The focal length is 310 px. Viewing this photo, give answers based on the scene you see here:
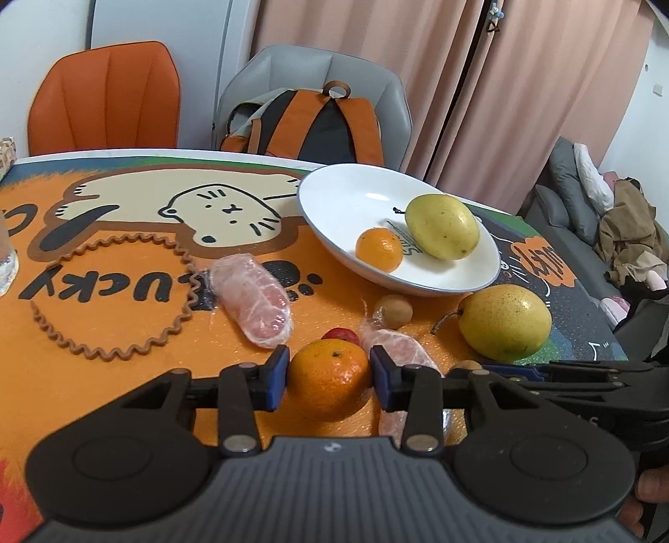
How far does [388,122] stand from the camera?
689 mm

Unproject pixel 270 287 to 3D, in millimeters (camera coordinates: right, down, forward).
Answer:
(-40, 6, 202)

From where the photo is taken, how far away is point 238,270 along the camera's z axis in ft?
0.686

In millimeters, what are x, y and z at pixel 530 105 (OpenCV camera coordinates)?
(1143, -989, 1303)

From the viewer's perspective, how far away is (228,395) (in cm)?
8.0

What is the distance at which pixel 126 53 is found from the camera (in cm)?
58.4

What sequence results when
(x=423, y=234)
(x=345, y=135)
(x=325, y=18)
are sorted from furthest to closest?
(x=325, y=18)
(x=345, y=135)
(x=423, y=234)

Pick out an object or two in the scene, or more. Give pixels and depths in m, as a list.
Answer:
- white plate (334, 196): 0.323 m
- table (125, 334): 0.173 m
- mandarin (328, 384): 0.121 m

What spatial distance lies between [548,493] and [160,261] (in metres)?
0.268

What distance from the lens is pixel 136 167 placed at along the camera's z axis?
0.328 metres

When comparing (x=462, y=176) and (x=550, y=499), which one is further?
(x=462, y=176)

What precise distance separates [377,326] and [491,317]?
0.085 metres

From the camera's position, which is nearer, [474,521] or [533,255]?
[474,521]

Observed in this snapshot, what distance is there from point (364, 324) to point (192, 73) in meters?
0.968

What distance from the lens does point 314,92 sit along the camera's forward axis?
25.60 inches

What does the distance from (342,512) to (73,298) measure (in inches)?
9.51

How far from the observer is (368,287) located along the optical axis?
26.4 centimetres

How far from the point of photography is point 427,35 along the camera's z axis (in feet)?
3.568
